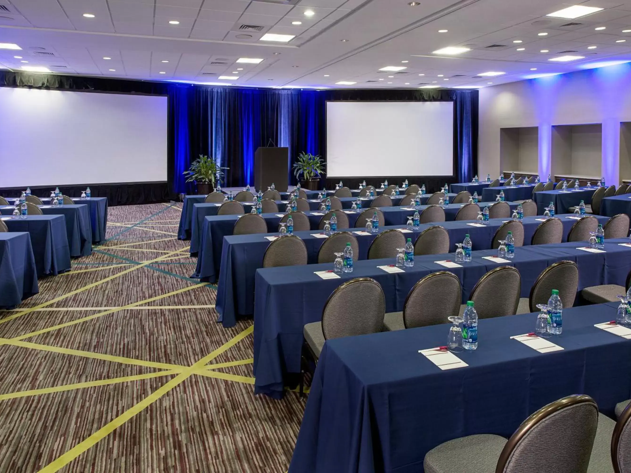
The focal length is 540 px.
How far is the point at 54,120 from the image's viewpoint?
49.9 ft

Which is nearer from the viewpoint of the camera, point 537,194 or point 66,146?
point 537,194

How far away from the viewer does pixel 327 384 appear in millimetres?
2512

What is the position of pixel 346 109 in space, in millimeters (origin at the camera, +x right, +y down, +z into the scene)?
(1097, -4486, 19280)

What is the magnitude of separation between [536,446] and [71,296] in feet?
20.1

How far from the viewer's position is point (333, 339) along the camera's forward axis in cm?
270

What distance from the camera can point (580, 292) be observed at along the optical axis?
4.63 metres

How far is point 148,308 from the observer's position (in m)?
6.15

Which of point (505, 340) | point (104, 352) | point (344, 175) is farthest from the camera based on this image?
point (344, 175)

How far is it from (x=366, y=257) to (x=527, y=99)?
13.2 metres

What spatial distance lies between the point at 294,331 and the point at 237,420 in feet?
2.45

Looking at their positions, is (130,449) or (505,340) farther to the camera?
(130,449)

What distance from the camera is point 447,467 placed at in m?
2.07

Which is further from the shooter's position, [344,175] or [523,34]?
[344,175]

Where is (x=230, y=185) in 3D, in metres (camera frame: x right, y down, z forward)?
(-2.98, -1.79, 19.19)

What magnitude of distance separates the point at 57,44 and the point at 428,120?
12896mm

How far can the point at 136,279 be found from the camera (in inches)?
294

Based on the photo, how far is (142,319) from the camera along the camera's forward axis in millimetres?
5768

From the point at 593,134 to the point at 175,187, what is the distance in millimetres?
12950

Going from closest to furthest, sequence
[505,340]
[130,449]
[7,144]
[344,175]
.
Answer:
1. [505,340]
2. [130,449]
3. [7,144]
4. [344,175]

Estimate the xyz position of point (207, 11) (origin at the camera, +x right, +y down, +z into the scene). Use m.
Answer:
(-1.58, -3.30, 7.97)

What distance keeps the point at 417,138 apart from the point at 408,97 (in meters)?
1.48

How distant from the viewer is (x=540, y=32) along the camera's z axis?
9.46 m
